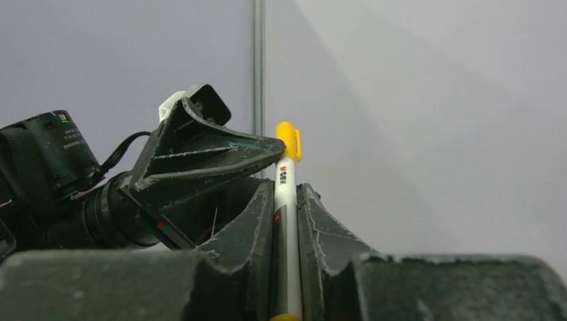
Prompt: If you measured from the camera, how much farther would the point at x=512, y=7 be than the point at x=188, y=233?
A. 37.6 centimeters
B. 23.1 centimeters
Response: A.

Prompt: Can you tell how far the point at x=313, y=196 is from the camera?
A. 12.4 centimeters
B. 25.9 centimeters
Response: A.

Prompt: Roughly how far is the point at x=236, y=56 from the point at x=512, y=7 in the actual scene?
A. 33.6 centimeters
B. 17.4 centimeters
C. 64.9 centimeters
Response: C.

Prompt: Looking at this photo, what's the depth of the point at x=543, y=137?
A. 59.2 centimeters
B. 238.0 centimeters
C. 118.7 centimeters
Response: A.

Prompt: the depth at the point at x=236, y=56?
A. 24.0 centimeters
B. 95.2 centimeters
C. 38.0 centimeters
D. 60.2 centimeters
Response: B.

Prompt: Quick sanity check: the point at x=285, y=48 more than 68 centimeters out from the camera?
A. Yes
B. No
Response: A.

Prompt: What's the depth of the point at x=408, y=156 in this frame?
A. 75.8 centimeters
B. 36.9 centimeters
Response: A.

